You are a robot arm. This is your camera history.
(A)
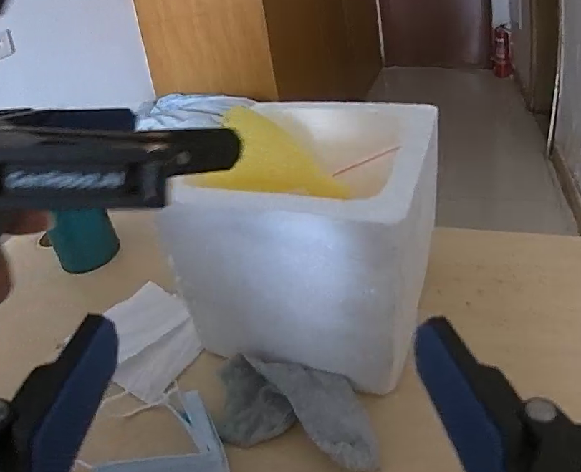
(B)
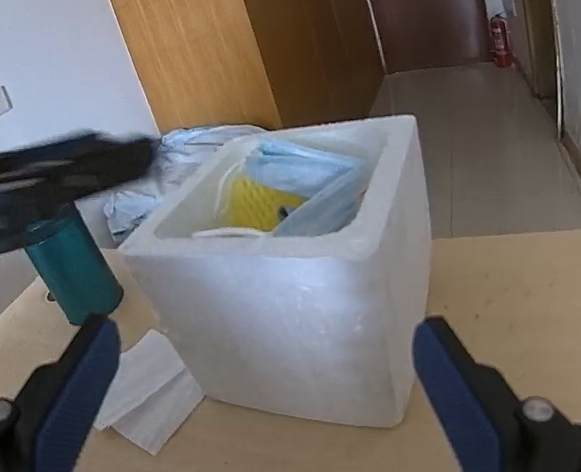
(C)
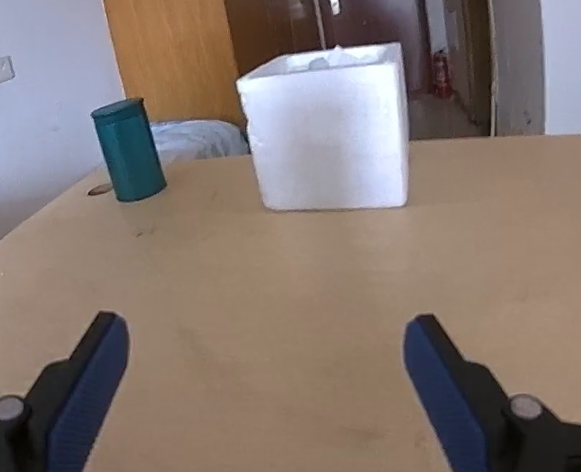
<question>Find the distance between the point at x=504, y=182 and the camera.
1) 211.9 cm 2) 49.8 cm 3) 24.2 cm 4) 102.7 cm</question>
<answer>2</answer>
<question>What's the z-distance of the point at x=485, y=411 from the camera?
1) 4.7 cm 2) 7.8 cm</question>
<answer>2</answer>
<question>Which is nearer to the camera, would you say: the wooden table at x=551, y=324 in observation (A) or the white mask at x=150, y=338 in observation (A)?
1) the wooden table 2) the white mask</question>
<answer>1</answer>
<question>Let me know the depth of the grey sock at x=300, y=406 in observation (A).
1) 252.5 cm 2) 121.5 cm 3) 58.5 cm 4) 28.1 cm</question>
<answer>4</answer>
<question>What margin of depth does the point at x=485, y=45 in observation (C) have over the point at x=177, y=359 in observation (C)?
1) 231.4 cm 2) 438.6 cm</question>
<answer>1</answer>
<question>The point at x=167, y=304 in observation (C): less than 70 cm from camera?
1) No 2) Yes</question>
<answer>2</answer>
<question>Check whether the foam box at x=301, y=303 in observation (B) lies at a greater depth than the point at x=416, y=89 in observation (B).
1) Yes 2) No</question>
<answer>2</answer>
